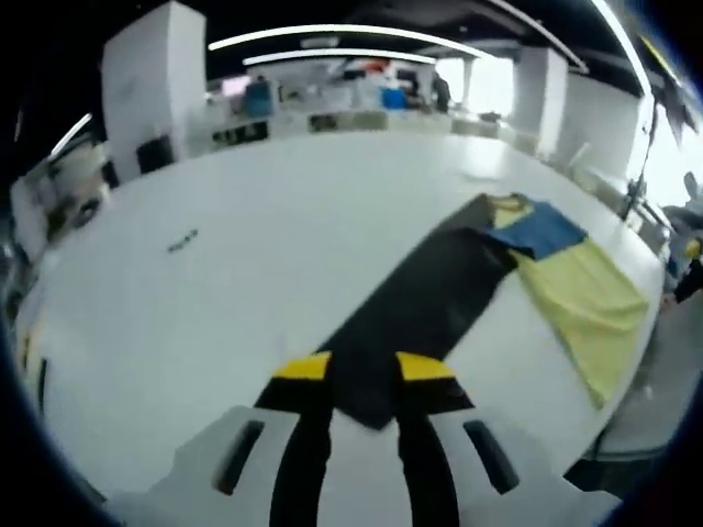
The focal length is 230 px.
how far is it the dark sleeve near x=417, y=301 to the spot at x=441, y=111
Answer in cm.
287.7 cm

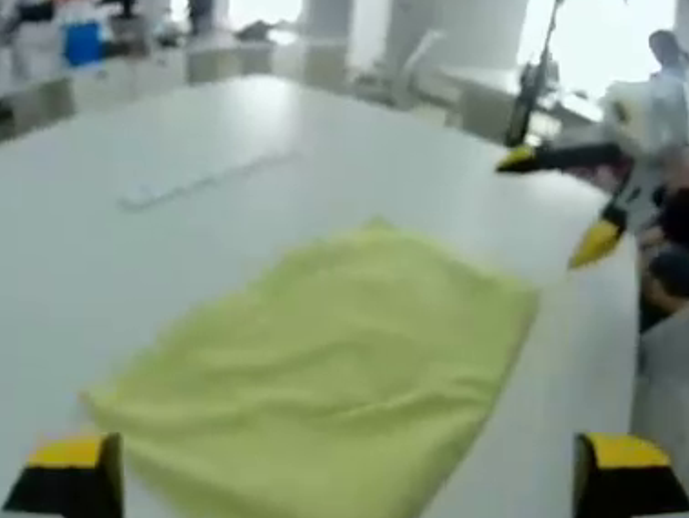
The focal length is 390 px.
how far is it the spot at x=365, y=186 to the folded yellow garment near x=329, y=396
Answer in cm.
35.3 cm

